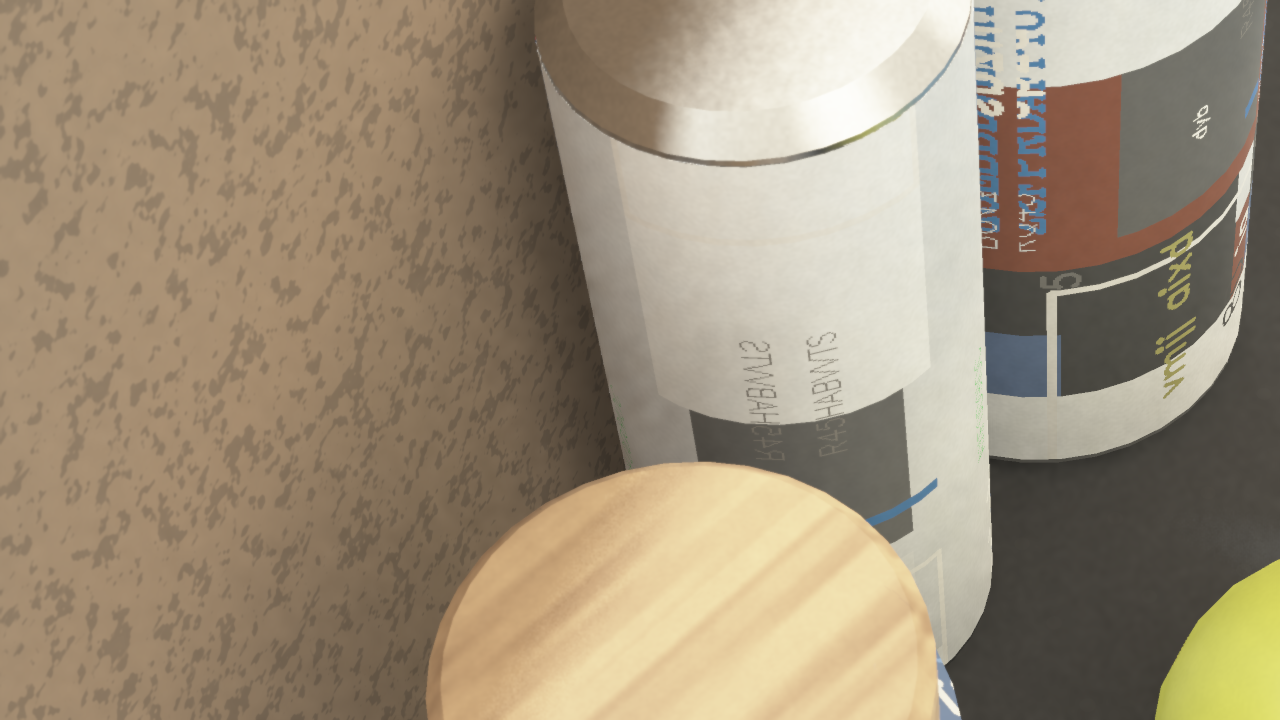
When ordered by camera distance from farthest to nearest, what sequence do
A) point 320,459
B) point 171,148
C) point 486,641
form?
point 320,459
point 486,641
point 171,148

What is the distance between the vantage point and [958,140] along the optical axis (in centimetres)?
34.0

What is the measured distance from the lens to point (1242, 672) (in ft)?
1.19

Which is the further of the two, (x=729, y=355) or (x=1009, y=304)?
(x=1009, y=304)

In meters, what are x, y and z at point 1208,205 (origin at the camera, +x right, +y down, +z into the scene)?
(0.083, -0.023, 0.408)

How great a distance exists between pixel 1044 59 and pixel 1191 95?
2.7cm

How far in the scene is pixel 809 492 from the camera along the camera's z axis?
321 mm

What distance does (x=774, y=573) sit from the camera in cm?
31.5

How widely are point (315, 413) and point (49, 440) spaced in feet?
0.18

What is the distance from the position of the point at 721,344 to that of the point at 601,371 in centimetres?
6.6

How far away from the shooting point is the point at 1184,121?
38.9 centimetres

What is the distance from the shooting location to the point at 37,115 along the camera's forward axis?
0.874ft

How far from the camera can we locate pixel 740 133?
32.1 cm

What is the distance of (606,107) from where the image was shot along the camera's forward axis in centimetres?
32.7

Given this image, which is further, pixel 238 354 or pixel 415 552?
pixel 415 552

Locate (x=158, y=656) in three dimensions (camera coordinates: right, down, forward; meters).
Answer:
(-0.055, 0.034, 0.319)
